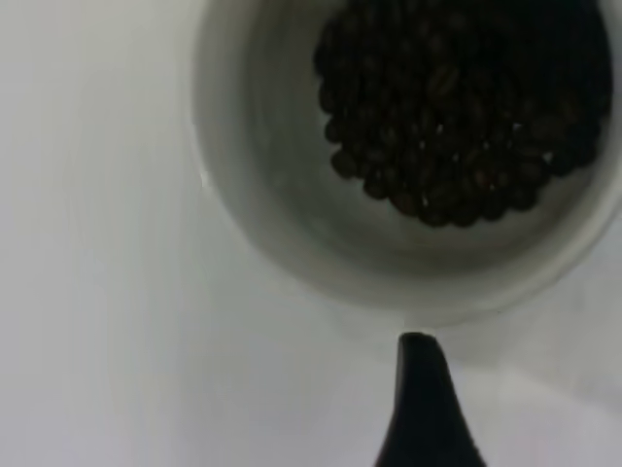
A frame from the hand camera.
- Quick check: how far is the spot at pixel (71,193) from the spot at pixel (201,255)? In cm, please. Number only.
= 7.1
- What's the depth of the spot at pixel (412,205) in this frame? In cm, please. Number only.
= 20.6
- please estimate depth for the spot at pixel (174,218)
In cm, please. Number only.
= 25.4
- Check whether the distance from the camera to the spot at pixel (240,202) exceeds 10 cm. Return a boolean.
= true
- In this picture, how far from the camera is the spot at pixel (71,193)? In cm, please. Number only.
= 27.2
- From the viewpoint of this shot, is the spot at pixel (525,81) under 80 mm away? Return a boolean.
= false
